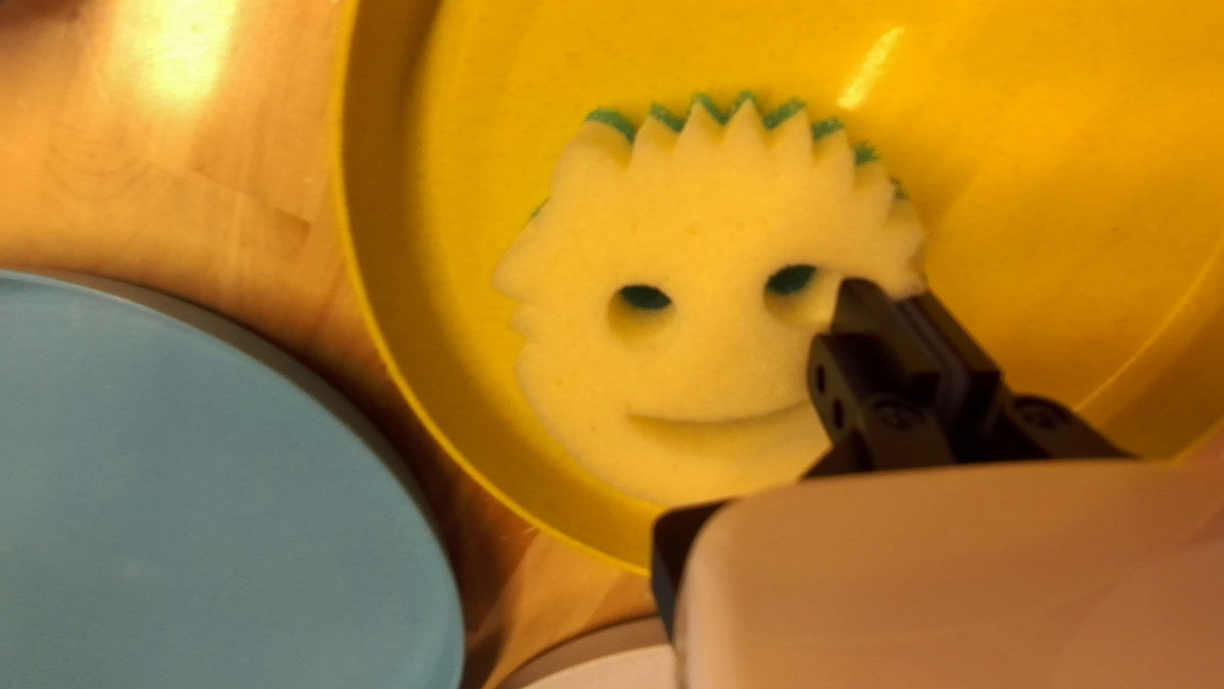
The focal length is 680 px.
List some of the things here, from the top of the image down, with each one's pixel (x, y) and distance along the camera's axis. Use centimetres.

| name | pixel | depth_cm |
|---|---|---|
| yellow plate | [1061, 160] | 17.7 |
| yellow smiley face sponge | [673, 283] | 15.3 |
| blue plate | [184, 504] | 23.5 |

